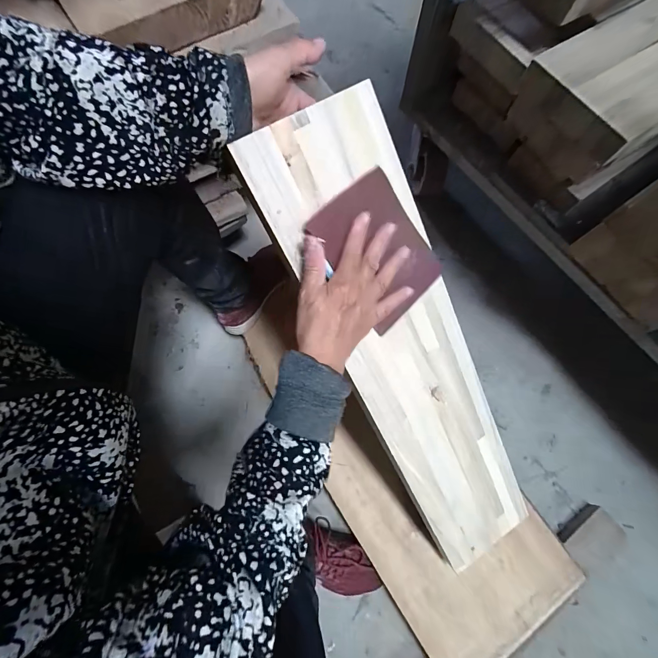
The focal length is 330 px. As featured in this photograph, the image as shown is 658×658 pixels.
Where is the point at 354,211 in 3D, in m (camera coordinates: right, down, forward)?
(0.024, -0.113, 0.315)

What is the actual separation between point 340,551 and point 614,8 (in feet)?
2.76

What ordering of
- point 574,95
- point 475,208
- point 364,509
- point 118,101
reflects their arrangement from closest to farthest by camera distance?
point 118,101 < point 574,95 < point 364,509 < point 475,208

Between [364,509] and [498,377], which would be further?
[498,377]

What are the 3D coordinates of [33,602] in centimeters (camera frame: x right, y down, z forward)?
(-13.6, 12.6, 15.1)

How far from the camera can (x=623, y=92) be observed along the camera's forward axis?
37.7cm

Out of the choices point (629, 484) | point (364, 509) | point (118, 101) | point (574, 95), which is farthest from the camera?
point (629, 484)

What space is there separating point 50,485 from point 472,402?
1.413 feet

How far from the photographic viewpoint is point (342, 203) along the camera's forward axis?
0.31m

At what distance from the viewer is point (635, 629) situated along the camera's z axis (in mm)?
565

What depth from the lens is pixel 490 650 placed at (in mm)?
494

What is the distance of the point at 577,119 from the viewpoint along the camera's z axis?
0.39 metres

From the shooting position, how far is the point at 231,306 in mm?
568

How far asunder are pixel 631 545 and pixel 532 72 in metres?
0.80

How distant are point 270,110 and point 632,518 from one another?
0.88 m

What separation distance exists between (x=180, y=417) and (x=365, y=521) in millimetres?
401

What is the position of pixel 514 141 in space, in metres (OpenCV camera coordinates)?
(0.317, -0.321, 0.559)

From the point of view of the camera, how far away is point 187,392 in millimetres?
674

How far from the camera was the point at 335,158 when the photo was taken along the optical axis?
31.0 cm

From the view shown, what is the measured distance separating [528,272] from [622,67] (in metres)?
0.43

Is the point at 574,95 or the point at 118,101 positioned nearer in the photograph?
the point at 118,101

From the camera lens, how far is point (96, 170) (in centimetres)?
25.8
